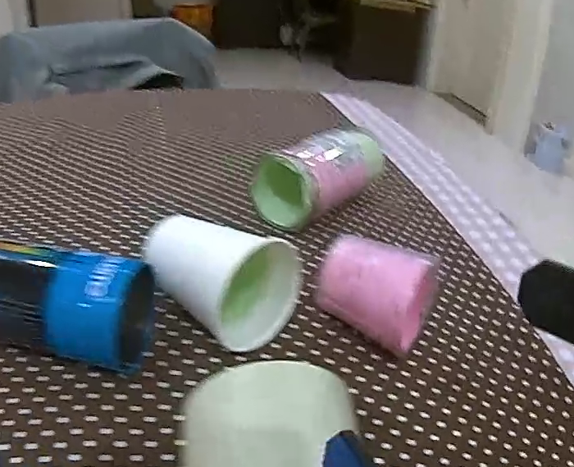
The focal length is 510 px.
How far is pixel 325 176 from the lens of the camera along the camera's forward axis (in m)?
0.424

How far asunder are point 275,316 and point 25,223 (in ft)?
0.806

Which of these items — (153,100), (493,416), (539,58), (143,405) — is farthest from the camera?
(539,58)

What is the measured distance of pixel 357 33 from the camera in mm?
3818

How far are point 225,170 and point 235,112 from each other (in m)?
0.201

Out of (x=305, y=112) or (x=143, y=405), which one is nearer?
(x=143, y=405)

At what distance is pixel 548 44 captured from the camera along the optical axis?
9.125 feet

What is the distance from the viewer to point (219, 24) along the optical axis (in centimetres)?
452.1

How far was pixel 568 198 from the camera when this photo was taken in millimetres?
2676

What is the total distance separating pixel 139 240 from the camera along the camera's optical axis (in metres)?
0.402

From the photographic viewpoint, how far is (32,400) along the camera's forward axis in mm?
249

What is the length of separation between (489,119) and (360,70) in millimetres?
1152

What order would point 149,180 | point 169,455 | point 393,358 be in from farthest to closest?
1. point 149,180
2. point 393,358
3. point 169,455

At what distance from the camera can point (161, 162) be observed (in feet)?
1.766

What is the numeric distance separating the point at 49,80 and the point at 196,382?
0.842 metres

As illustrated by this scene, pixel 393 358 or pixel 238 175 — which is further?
pixel 238 175

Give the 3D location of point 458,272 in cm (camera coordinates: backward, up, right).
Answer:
(-42.2, -2.9, 15.1)

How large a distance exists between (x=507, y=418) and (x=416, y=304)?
10.0 centimetres

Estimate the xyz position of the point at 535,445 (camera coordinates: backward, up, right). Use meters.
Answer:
(-0.272, -0.121, 0.165)

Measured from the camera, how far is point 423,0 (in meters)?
3.838

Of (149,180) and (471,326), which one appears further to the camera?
(149,180)

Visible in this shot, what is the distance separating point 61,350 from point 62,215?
0.206 m

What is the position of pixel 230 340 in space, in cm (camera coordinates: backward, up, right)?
(-30.6, -6.6, -3.4)
